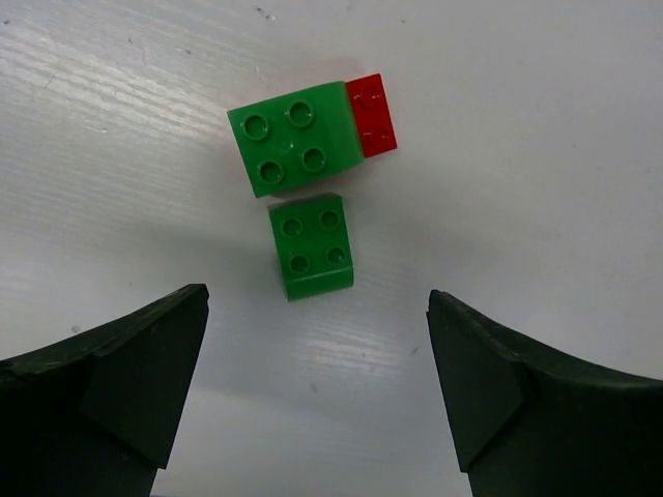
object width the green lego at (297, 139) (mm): 31
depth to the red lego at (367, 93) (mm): 165
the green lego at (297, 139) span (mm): 44
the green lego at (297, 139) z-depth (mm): 145
